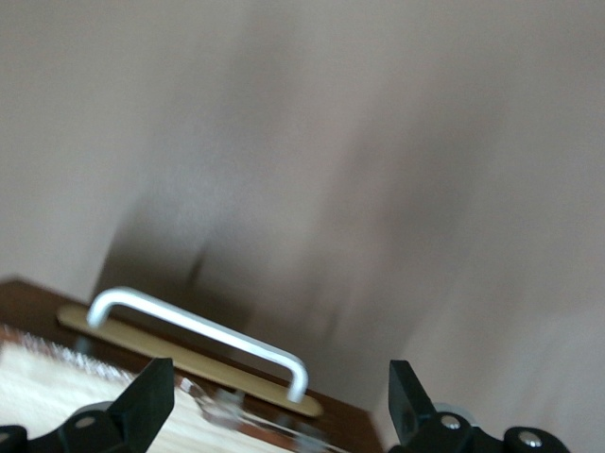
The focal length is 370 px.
Operator: On which side, left or right, of the fingers is the white bar handle?
Robot: left
Operator: What forward advance puts the fingertips level with the white bar handle, in cm? Just the number.
Robot: 10.1
